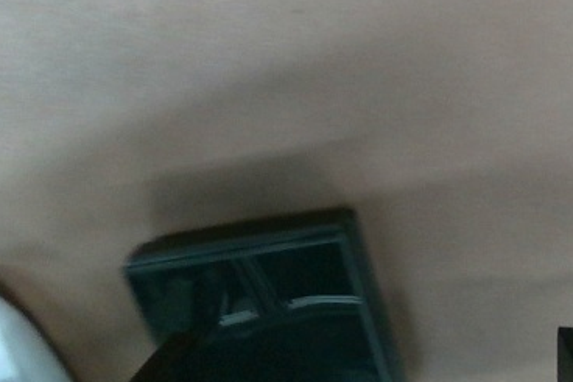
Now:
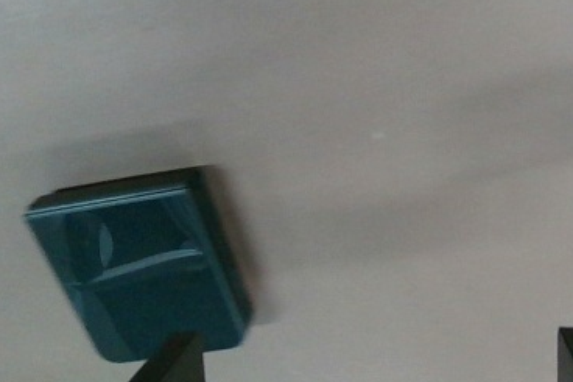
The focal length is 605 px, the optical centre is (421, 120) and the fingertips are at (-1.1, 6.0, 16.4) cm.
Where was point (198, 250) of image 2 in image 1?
[351, 297]
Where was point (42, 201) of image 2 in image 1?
[145, 250]
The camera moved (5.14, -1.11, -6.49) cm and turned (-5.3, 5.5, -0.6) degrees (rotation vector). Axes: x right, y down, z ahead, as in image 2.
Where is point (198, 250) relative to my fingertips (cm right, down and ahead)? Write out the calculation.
In image 1: (351, 297)
Lens distortion: small
Corrected for the turn = (351, 297) rotated by (5.3, -5.5, 0.6) degrees = (292, 239)
Shift in x = 292 - 198 = 94 px
Pixels from centre = 292 - 421 = -129 px
Depth = (focal length × move right - pixels from centre × move ahead) / shift = (605 × 5.14 - (-129) × (-6.49)) / 94 = (3109.7 - 837.21) / 94 = 2272.49 / 94 = 24.2 cm
Right of the camera = (x - centre x) × depth / focal length = (198 - 421) × 24.2 / 605 = -8.9 cm
Down from the camera = (y - centre y) × depth / focal length = (250 - 120) × 24.2 / 605 = 5.2 cm
Offset = (right, down, depth) - fingertips = (-8.9, 5.2, 24.2) - (-1.1, 6.0, 16.4) = (-7.8, -0.8, 7.8) cm
Would the fingertips close on that exact spot? no
